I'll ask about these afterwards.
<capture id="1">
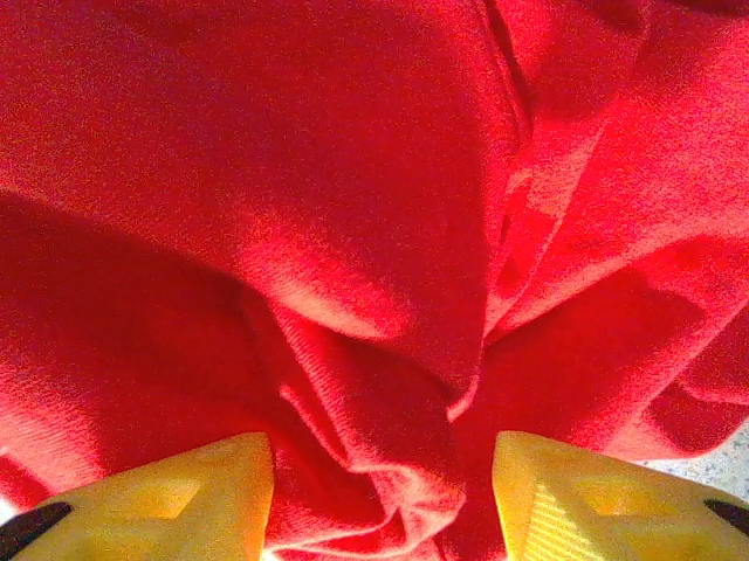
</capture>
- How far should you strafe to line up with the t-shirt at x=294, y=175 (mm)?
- 16 mm to the left
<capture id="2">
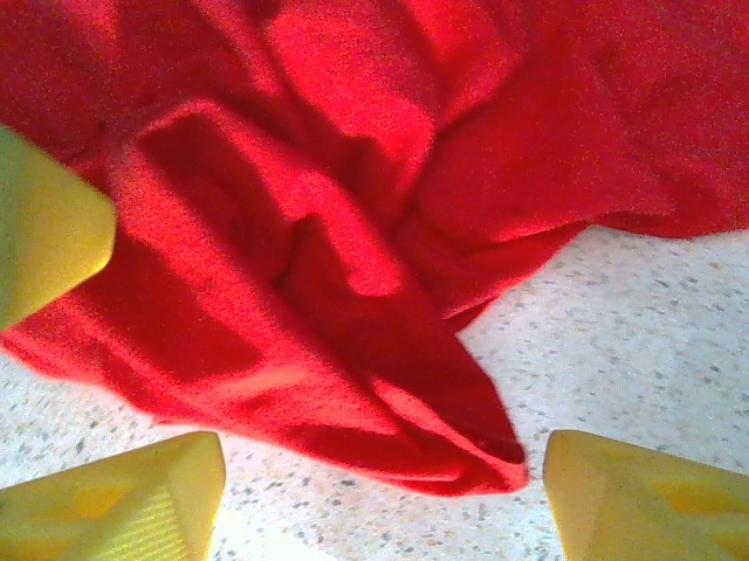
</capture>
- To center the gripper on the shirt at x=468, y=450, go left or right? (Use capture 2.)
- right
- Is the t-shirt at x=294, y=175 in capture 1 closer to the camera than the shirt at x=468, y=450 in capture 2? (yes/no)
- yes
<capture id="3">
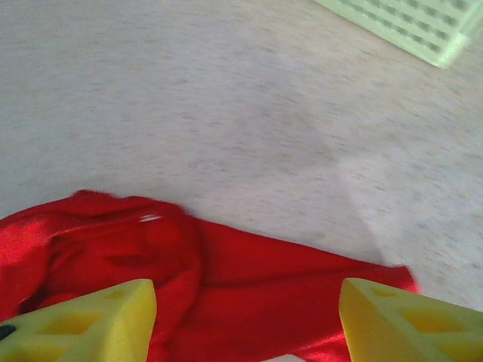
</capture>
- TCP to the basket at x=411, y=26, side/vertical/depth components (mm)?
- 136 mm to the right, then 82 mm up, then 204 mm forward
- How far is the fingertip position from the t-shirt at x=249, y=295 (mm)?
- 163 mm
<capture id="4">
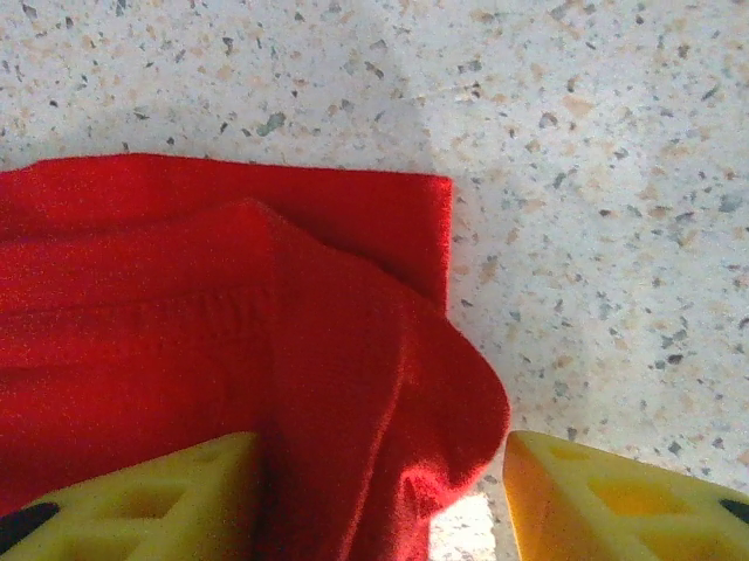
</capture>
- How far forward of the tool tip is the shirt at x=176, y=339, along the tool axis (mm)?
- 20 mm
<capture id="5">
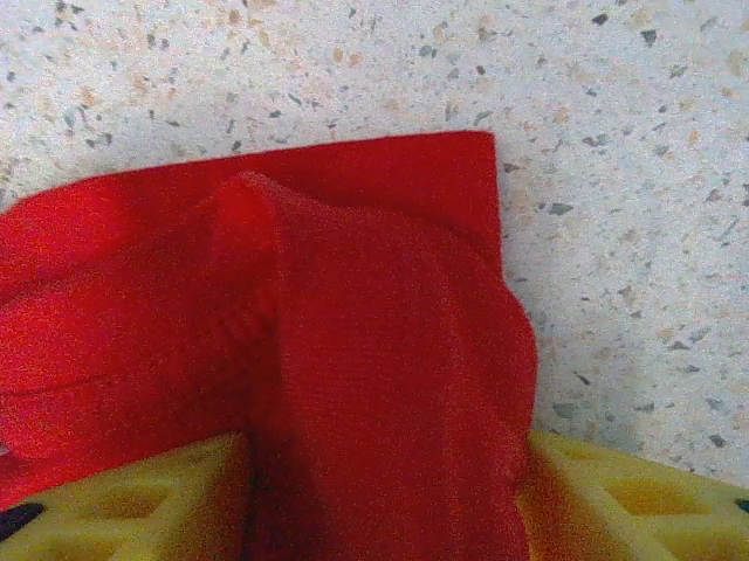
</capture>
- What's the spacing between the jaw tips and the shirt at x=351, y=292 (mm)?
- 38 mm
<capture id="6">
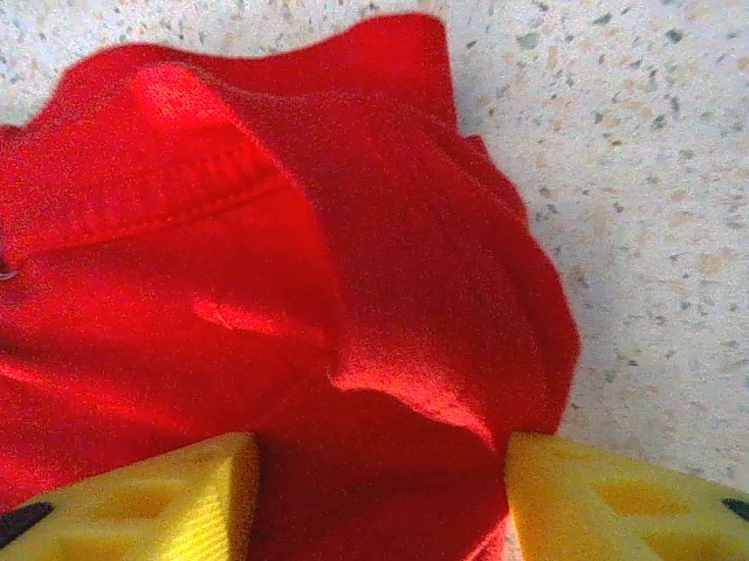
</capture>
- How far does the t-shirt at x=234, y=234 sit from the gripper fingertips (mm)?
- 64 mm
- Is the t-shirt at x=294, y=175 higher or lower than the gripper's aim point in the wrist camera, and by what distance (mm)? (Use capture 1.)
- 54 mm up
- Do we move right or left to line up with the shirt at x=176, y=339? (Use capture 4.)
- left
